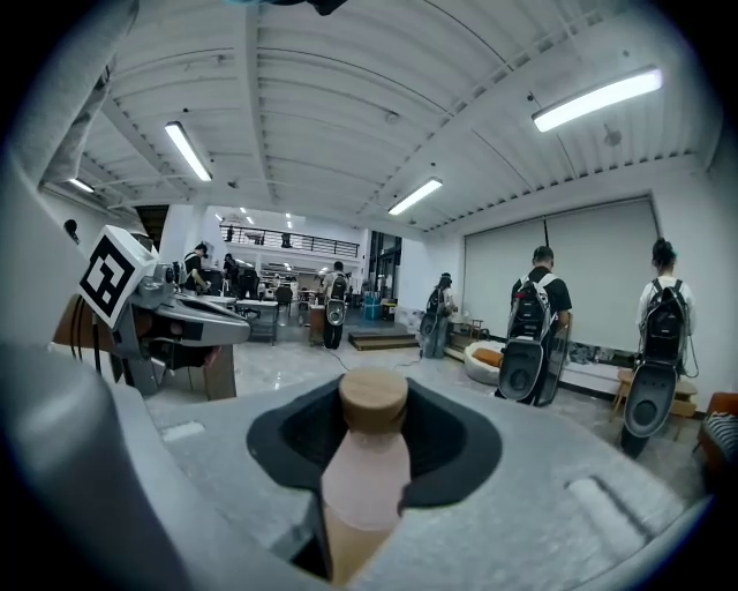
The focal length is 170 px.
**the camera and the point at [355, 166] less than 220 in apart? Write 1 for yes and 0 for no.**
1

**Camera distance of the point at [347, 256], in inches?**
316.7 in

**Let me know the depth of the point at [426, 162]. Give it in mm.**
2022 mm

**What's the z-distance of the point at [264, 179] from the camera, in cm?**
224.3 cm

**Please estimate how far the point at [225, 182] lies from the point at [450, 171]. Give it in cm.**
394.6 cm

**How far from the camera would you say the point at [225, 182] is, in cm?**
235.4 cm

